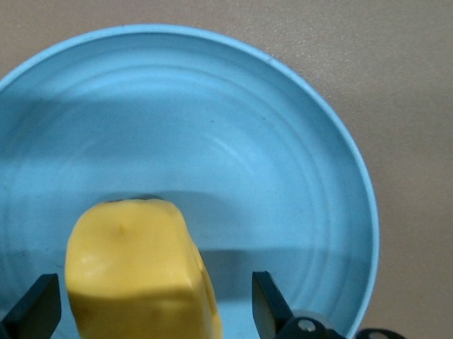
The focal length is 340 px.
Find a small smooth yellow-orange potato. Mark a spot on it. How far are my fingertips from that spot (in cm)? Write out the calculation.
Where the fingertips would meet: pixel (156, 282), depth ~ 16.4 cm
Small smooth yellow-orange potato: pixel (143, 283), depth ~ 12.6 cm
Forward = object depth - fingertip depth = 12.6 - 16.4 = -3.8 cm
Right of the fingertips ~ -0.3 cm
Down from the fingertips ~ -1.3 cm
Straight-line distance = sqrt(forward**2 + right**2 + down**2) = sqrt((-3.8)**2 + (-0.3)**2 + (-1.3)**2) = 4.0 cm
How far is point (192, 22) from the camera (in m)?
0.152
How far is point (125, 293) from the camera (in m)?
0.126
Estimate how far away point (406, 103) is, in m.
0.155
